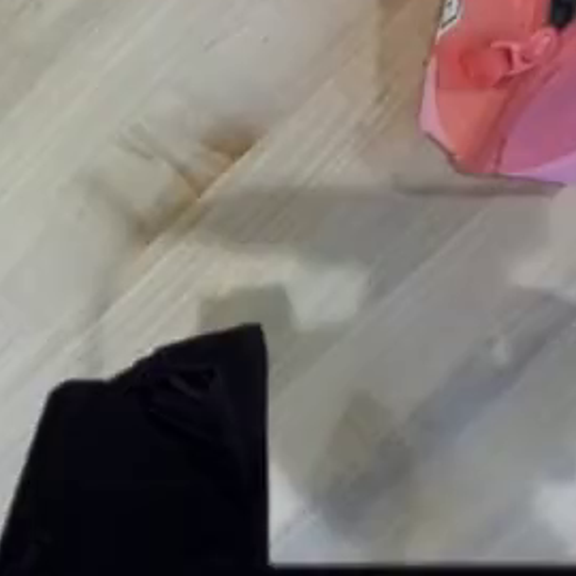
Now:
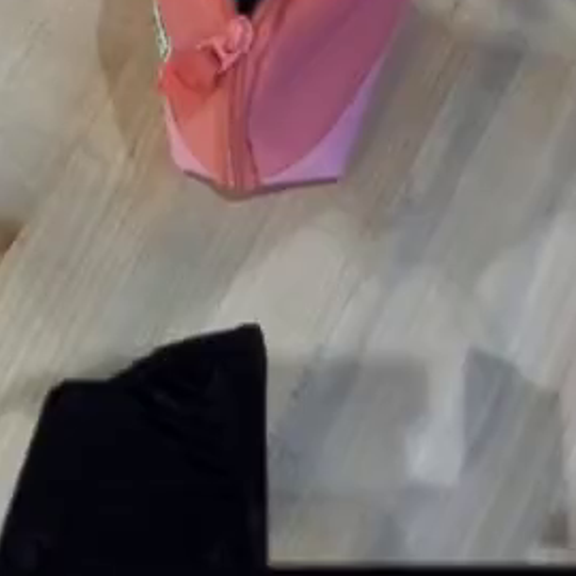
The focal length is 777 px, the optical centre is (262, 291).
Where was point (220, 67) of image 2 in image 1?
[509, 70]
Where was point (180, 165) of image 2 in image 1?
[424, 126]
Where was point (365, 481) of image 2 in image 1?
[493, 470]
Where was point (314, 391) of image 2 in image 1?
[476, 376]
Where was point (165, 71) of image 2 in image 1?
[444, 38]
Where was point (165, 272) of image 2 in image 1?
[376, 221]
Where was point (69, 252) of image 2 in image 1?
[295, 175]
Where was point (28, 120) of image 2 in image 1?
[295, 36]
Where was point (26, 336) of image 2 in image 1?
[235, 239]
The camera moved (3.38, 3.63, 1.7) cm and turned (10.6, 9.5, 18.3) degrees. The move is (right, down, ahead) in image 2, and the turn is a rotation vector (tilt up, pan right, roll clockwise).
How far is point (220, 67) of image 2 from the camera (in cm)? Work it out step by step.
Match in image 1: (509, 70)
Lens distortion: small
Without the rotation = (509, 70) rotated by (-10.6, -9.5, -18.3) degrees = (315, 180)
Disparity in y = 180 − 67 = 113 px
Pixels from centre = 180 − 291 = -111 px
Depth = (focal length × move down − pixels from centre × move ahead) / disparity = (777 × 3.63 − (-111) × 1.7) / 113 = (2820.51 − (-188.7)) / 113 = 3009.21 / 113 = 26.6 cm
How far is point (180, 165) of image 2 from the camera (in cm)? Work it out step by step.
Match in image 1: (424, 126)
Lens distortion: small
Without the rotation = (424, 126) rotated by (-10.6, -9.5, -18.3) degrees = (257, 251)
Disparity in y = 251 − 165 = 86 px
Pixels from centre = 251 − 291 = -40 px
Depth = (focal length × move down − pixels from centre × move ahead) / disparity = (777 × 3.63 − (-40) × 1.7) / 86 = (2820.51 − (-68)) / 86 = 2888.51 / 86 = 33.6 cm
